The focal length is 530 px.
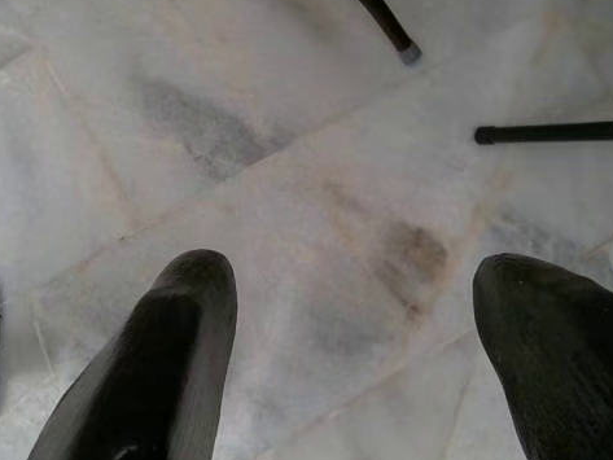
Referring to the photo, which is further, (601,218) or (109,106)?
(601,218)

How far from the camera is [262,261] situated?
666mm

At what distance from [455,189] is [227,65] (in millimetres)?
346

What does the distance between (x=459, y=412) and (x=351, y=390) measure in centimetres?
14.2

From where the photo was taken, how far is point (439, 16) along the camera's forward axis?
0.73 meters

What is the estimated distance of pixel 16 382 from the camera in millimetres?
615

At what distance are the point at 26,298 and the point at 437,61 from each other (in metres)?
0.62

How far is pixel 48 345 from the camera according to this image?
2.046 ft

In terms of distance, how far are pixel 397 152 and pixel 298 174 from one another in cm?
13.5

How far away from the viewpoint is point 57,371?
0.62 metres

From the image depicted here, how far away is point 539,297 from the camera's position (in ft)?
0.26

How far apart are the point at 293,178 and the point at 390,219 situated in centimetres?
13.9

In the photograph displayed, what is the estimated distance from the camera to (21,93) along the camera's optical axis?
65.5 centimetres

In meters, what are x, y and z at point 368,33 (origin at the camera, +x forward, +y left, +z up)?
(0.714, -0.084, 0.268)

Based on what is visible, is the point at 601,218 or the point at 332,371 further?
the point at 601,218

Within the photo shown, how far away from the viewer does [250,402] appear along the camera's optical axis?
647mm

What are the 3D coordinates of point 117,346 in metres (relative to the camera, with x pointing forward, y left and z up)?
(0.065, 0.024, -0.015)

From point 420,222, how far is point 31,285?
0.50 m

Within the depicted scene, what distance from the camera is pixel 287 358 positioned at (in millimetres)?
657

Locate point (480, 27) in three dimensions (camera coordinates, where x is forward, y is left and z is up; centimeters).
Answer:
(74.1, -24.2, 28.2)
